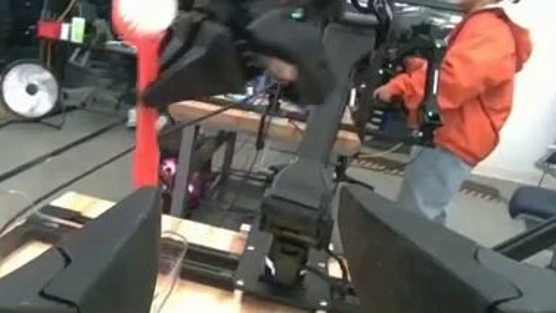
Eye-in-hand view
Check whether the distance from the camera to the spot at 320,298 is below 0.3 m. No
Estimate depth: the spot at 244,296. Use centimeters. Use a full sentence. The depth of the spot at 244,296 is 63.2 cm.
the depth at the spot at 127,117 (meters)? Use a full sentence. In camera coordinates, the spot at 127,117 has a depth of 4.478 m.
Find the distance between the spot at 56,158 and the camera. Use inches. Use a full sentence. The depth of the spot at 56,158 is 128.5 in.
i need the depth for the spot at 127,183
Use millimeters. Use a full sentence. The distance from the camera to the spot at 127,183 is 3090 mm.
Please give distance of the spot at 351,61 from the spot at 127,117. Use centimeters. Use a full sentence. The distance from the spot at 351,61 to the spot at 127,117 is 413.1 cm.
